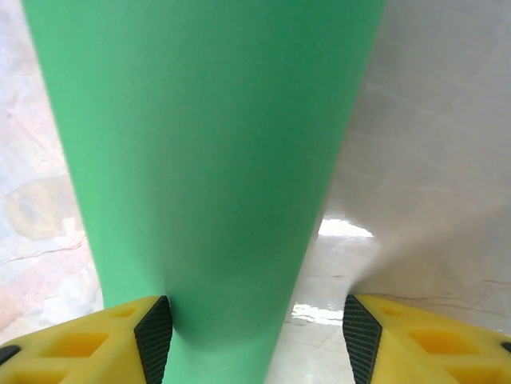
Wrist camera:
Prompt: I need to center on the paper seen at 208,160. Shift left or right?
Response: left

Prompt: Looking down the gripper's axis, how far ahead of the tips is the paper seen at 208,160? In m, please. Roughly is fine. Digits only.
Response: 0.01

